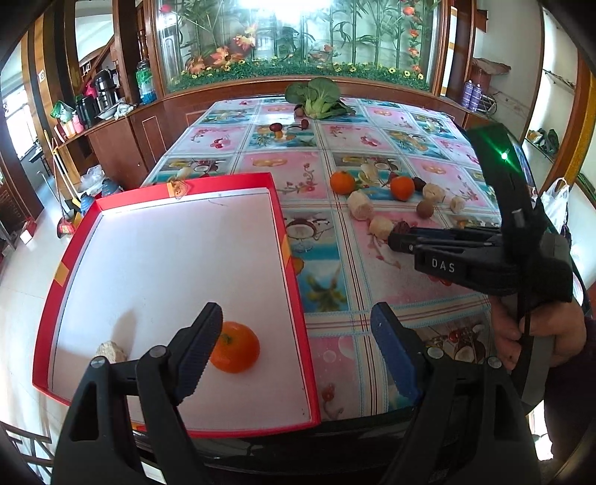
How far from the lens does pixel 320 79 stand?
0.42 meters

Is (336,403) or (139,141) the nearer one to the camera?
(336,403)

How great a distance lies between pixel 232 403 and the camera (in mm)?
122

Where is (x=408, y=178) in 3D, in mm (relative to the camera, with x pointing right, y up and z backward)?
(146, 87, -264)

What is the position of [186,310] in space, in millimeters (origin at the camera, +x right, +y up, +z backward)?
(-89, -52, -167)

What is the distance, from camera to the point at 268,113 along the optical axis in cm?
50.5

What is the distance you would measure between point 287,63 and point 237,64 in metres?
0.29

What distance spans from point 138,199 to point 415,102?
156.5 cm

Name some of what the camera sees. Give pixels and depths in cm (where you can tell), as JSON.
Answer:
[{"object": "pale chunk", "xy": [110, 351]}, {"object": "red tray", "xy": [286, 261], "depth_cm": 18.1}]

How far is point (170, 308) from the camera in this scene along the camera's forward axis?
6.54 inches

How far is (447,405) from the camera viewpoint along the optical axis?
0.04 metres

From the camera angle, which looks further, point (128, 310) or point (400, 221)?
point (400, 221)

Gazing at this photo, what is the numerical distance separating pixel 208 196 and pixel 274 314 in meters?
0.17

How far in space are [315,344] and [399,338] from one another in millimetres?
94

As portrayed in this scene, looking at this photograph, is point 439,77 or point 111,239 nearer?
point 111,239

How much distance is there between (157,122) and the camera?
1089 mm

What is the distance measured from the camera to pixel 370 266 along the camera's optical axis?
0.21m

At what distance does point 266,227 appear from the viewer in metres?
0.23
